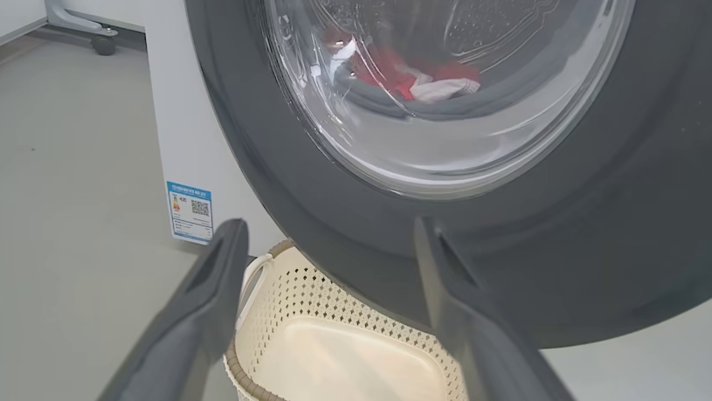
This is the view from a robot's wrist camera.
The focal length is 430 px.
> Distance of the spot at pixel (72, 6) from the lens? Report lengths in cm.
Approximately 101.8 cm.
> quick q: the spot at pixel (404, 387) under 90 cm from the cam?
yes
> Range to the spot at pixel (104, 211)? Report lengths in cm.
Somewhere near 67.3 cm.
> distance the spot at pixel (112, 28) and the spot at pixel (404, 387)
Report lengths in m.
My estimate is 1.108 m.
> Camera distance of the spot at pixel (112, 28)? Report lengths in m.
Looks like 1.061 m.
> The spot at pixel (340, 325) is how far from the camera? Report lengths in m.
The spot at pixel (340, 325) sits about 0.583 m away.
